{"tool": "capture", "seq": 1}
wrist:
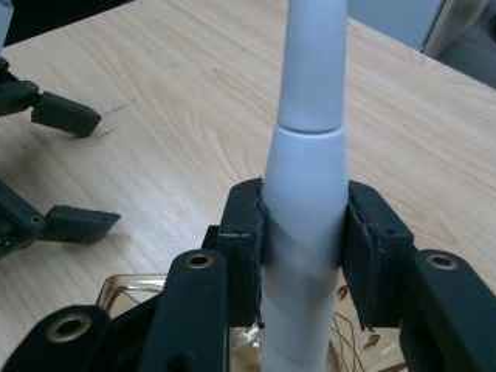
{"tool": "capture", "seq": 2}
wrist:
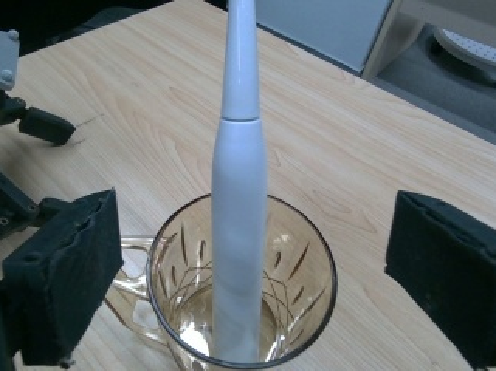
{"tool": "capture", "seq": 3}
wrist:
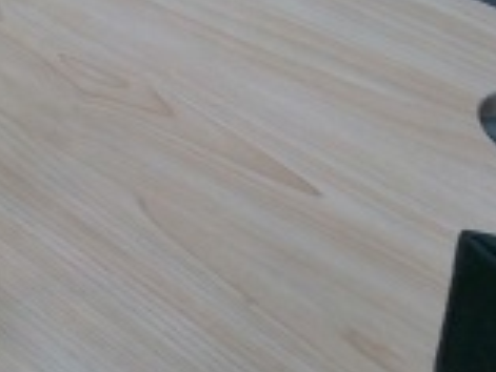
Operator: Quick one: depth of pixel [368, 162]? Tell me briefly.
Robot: Estimated at 31.3 centimeters.
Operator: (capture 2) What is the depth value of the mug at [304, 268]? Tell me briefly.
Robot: Close to 16.8 centimeters.
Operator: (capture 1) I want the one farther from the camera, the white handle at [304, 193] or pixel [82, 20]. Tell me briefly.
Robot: Probably pixel [82, 20].
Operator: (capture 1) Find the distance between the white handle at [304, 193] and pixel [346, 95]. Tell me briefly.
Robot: ~24.9 centimeters
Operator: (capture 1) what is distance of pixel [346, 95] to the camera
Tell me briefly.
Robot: Close to 30.5 centimeters.
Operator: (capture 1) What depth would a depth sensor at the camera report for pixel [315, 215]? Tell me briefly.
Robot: Roughly 8.5 centimeters.
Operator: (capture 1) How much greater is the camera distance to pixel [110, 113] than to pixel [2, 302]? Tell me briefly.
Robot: About 9.1 centimeters.
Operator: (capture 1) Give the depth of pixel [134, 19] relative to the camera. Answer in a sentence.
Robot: That's 37.5 centimeters.
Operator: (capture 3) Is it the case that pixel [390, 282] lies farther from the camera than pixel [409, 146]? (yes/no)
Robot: no
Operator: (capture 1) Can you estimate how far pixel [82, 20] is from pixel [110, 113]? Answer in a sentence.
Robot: My estimate is 15.7 centimeters.
